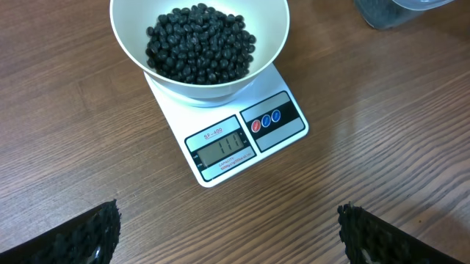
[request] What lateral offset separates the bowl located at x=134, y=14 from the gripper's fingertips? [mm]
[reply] Best guess: 104 mm to the left.
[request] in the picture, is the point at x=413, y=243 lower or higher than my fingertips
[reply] In the picture, the point at x=413, y=243 appears lower than the fingertips.
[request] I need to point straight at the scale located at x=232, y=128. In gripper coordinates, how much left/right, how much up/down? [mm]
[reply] It's 4 mm to the left and 47 mm down.
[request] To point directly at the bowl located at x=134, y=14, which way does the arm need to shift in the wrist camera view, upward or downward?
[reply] Shift up.
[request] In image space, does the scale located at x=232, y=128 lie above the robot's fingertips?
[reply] Yes.
